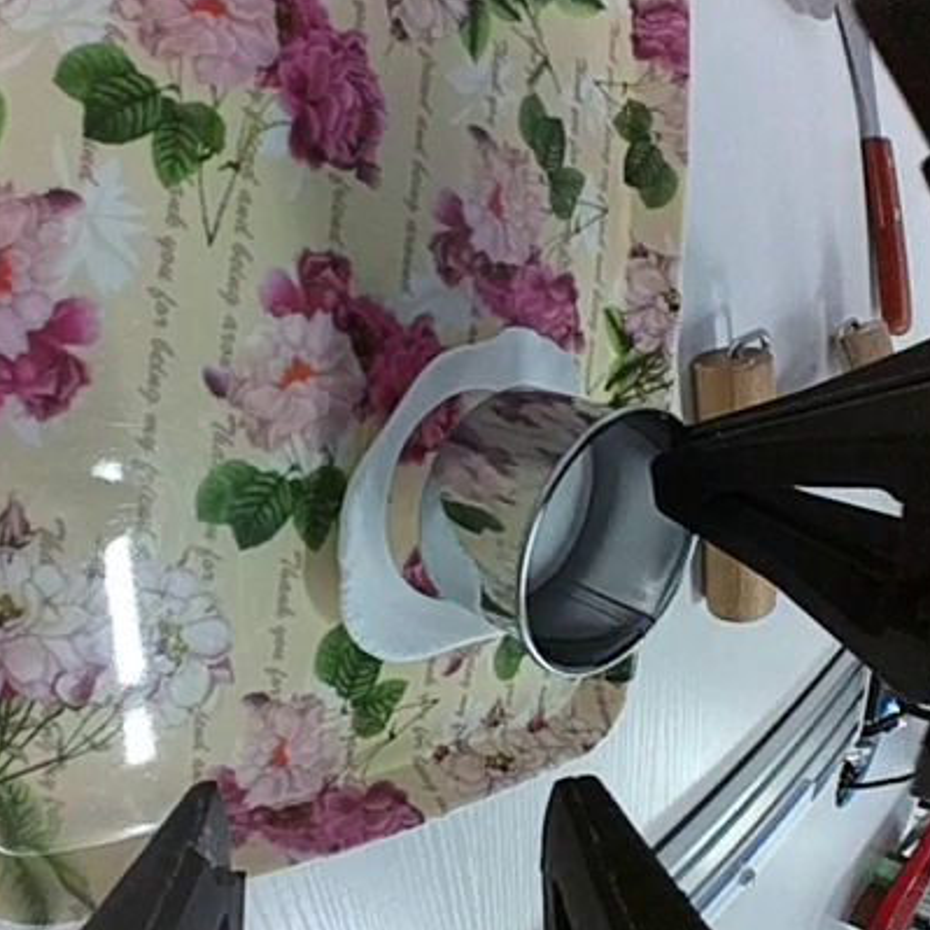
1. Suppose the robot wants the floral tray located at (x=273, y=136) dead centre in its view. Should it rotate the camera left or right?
left
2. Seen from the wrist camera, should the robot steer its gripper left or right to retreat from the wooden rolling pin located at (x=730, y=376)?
left
